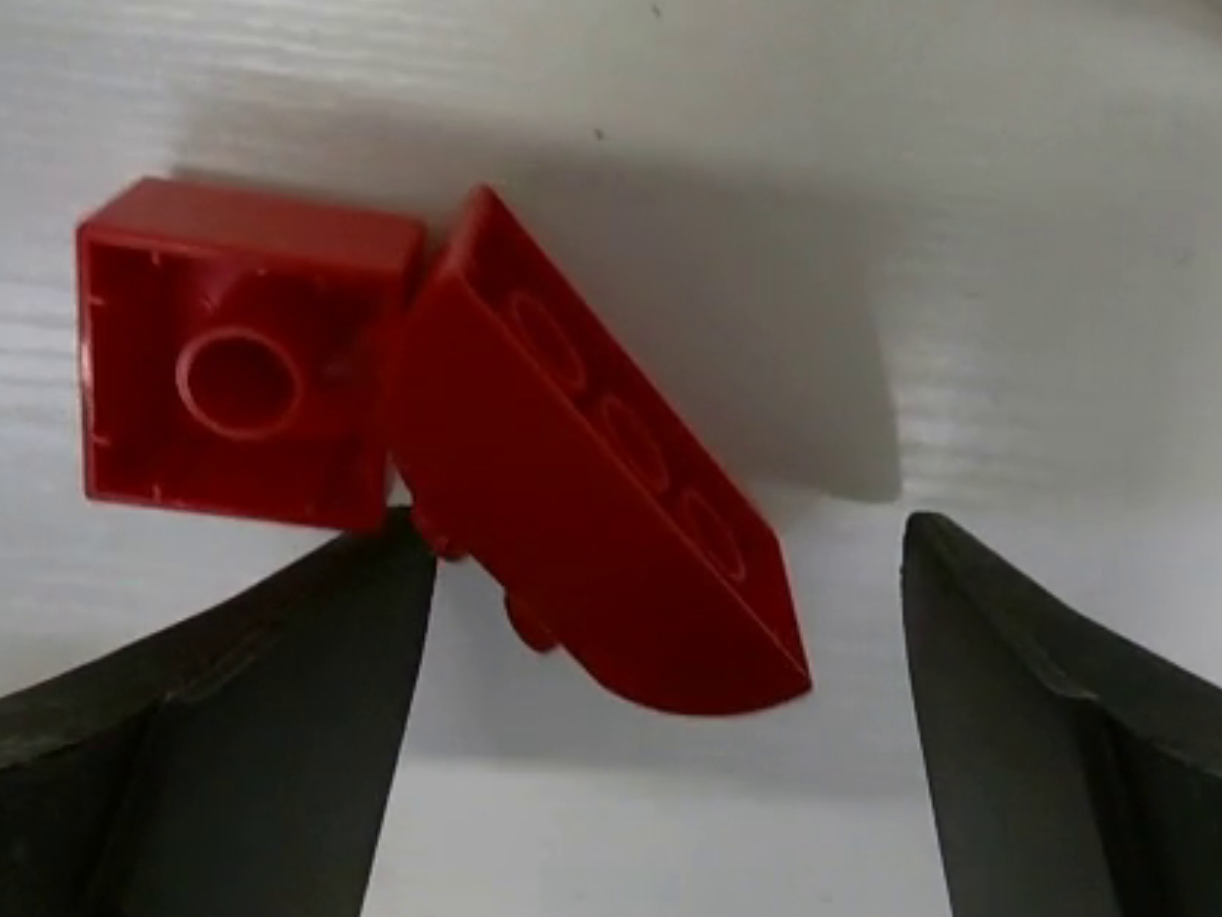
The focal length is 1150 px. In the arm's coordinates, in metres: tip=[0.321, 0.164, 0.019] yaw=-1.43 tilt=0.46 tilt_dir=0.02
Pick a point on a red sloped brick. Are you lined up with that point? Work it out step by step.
Red sloped brick: at (593, 473)
Spot straight below the gripper: (661, 537)
Offset right in the image ≈ -0.007 m
Offset up in the image ≈ 0.022 m
Image right, in the arm's axes = (cos(yaw), sin(yaw)) = (cos(-1.43), sin(-1.43)) = (0.140, -0.990)
Image up, in the arm's axes = (-sin(yaw), cos(yaw)) = (0.990, 0.140)
Move = offset right × image right + offset up × image up = -0.007 × (0.140, -0.990) + 0.022 × (0.990, 0.140) = (0.021, 0.010) m
Target = tip + move = (0.321, 0.164) + (0.021, 0.010) = (0.342, 0.174) m
Distance to move = √(0.021² + 0.010²) = 0.023 m
Lined up (within 0.02 m)? 0.023 ≥ 0.02, so no
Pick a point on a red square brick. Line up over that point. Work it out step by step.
Red square brick: at (235, 388)
Spot straight below the gripper: (661, 537)
Offset right in the image ≈ -0.044 m
Offset up in the image ≈ 0.029 m
Image right, in the arm's axes = (cos(yaw), sin(yaw)) = (cos(-1.43), sin(-1.43)) = (0.140, -0.990)
Image up, in the arm's axes = (-sin(yaw), cos(yaw)) = (0.990, 0.140)
Move = offset right × image right + offset up × image up = -0.044 × (0.140, -0.990) + 0.029 × (0.990, 0.140) = (0.023, 0.048) m
Target = tip + move = (0.321, 0.164) + (0.023, 0.048) = (0.344, 0.212) m
Distance to move = √(0.023² + 0.048²) = 0.053 m
Lined up before moving (within 0.02 m)? 0.053 ≥ 0.02, so no
